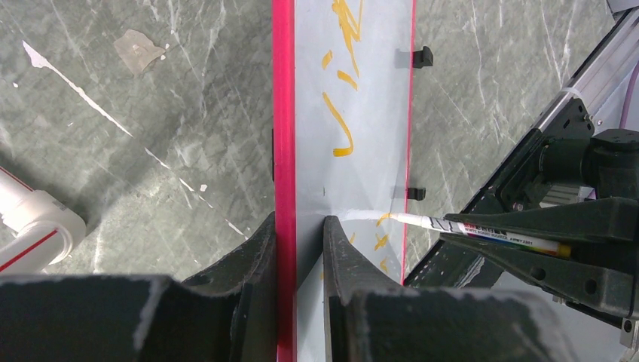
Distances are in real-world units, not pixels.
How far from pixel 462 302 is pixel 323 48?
12.2 cm

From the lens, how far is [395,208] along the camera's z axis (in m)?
0.318

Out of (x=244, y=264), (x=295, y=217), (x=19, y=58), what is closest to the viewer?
(x=244, y=264)

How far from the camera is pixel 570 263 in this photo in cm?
18.1

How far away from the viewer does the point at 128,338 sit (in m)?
0.035

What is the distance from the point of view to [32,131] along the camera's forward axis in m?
0.259

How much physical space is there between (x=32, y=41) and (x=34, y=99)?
4.4 centimetres

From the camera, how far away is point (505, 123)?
43.6 cm

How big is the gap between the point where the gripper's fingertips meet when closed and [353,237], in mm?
49

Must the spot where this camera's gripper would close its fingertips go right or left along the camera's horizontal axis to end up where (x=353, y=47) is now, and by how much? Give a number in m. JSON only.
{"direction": "right", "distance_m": 0.025}

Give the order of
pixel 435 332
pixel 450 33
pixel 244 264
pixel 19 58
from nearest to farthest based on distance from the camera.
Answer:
pixel 435 332, pixel 244 264, pixel 19 58, pixel 450 33

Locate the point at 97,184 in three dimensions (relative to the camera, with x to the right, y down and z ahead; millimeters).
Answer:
(-192, 1, 279)

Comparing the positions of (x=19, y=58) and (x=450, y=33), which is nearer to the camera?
(x=19, y=58)

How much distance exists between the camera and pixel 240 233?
328 millimetres

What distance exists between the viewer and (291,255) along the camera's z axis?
0.117 meters

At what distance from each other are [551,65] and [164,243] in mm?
544

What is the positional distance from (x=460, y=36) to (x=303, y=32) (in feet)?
1.161

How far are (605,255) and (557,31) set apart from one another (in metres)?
0.412

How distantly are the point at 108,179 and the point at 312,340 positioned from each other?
24.3 centimetres

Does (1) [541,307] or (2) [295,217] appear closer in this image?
(1) [541,307]

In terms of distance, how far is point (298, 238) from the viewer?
0.120 meters

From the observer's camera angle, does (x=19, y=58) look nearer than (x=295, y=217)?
No

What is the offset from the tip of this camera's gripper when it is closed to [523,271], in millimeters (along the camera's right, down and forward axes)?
(137, 39, 56)

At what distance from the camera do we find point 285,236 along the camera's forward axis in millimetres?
115

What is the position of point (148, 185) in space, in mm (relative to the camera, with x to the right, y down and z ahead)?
(-154, 2, 293)

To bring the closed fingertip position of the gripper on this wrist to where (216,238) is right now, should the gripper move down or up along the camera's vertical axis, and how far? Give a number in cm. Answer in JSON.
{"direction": "down", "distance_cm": 3.7}

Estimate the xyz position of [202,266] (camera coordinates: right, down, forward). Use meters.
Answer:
(-0.115, 0.082, 0.320)
